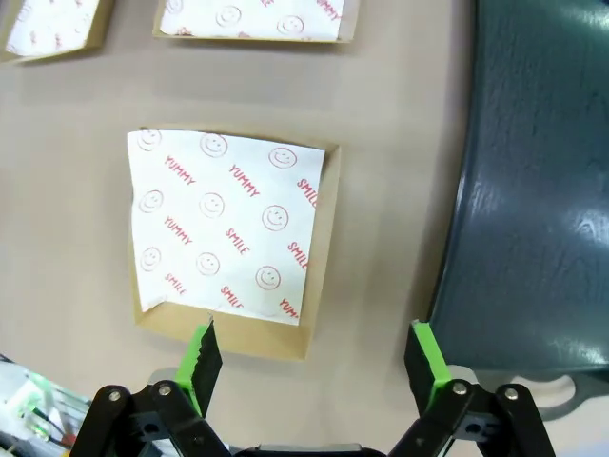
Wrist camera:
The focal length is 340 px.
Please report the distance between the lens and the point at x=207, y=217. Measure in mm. Roughly 234 mm
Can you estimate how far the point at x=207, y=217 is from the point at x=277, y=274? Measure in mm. Roughly 64 mm
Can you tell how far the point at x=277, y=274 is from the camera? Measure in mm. Roughly 244 mm
